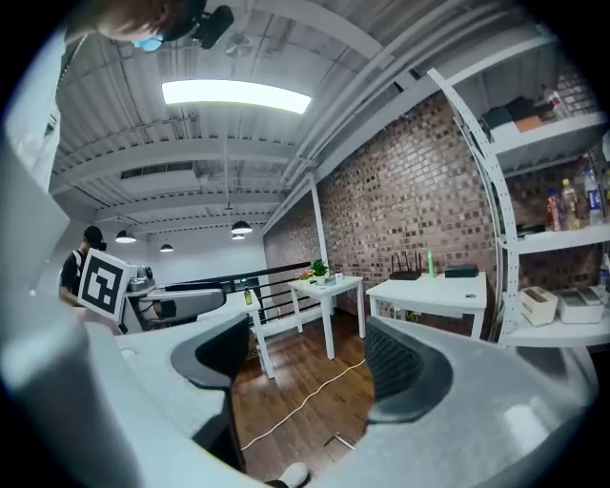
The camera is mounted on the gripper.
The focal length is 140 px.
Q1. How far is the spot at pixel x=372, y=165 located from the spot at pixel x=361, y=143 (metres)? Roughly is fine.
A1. Around 0.35 m

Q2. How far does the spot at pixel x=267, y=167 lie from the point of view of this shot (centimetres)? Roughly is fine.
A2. Around 267 cm

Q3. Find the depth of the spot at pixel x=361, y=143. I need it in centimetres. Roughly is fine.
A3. Around 154 cm

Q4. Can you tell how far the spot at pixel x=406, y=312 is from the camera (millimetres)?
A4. Around 1267 mm

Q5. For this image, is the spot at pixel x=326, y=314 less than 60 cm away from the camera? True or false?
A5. False

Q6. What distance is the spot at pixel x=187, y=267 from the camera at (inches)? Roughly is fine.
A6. Around 183 in

